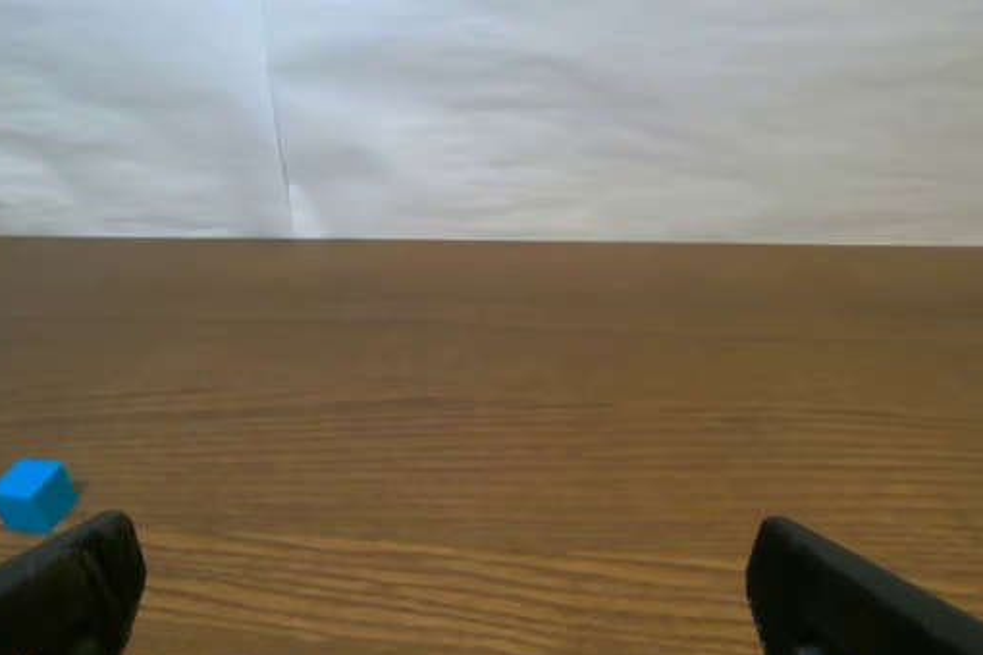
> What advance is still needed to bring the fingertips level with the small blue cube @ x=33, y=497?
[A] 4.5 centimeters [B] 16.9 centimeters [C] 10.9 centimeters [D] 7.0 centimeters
[B]
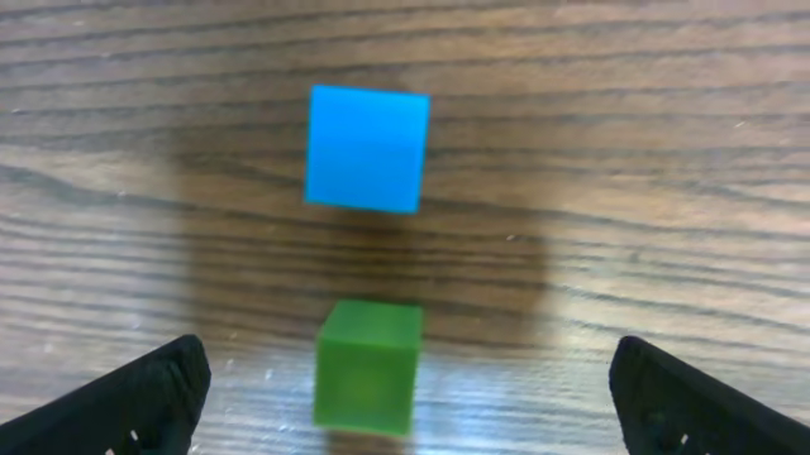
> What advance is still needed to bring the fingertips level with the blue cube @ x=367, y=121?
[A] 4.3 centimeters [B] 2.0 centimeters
[B]
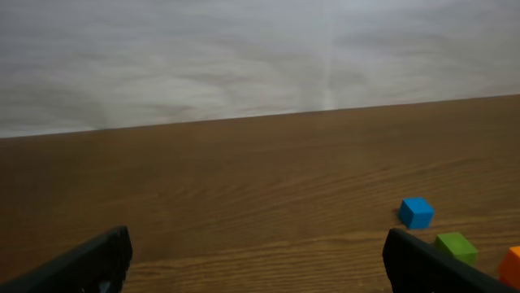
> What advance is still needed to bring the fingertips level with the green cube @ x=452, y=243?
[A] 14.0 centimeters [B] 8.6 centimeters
[A]
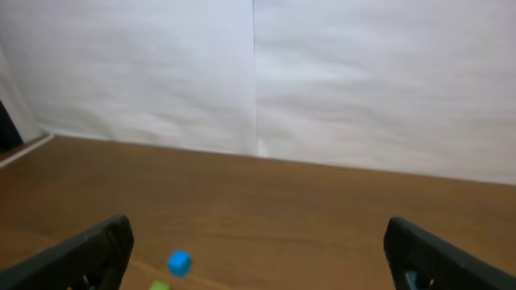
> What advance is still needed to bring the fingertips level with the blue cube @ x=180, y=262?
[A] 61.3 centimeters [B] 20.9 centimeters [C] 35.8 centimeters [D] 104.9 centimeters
[B]
